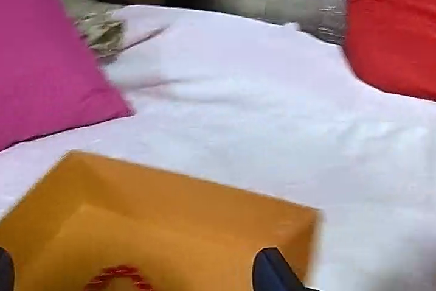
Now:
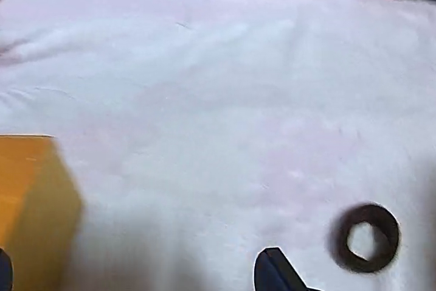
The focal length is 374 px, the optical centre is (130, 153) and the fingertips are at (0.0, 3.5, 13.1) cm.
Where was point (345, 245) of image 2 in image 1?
out of view
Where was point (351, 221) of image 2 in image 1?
out of view
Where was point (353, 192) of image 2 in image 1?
out of view
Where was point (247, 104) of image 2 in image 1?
[406, 203]
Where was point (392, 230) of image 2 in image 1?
out of view
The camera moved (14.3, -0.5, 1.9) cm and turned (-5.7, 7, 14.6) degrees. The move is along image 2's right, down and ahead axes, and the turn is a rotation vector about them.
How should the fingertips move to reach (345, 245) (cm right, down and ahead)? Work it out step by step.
In image 1: out of view, so can't triangulate
Depth ~ 18.7 cm
Right of the camera ~ 12.6 cm
Down from the camera ~ 5.4 cm
Offset = (right, down, depth) - fingertips = (12.6, 5.4, 18.7) - (0.0, 3.5, 13.1) = (12.6, 1.9, 5.6) cm
Between the fingers? no
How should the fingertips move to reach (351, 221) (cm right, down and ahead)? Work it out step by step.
In image 1: out of view, so can't triangulate
Depth ~ 19.6 cm
Right of the camera ~ 13.4 cm
Down from the camera ~ 4.1 cm
Offset = (right, down, depth) - fingertips = (13.4, 4.1, 19.6) - (0.0, 3.5, 13.1) = (13.4, 0.6, 6.5) cm
Between the fingers? no
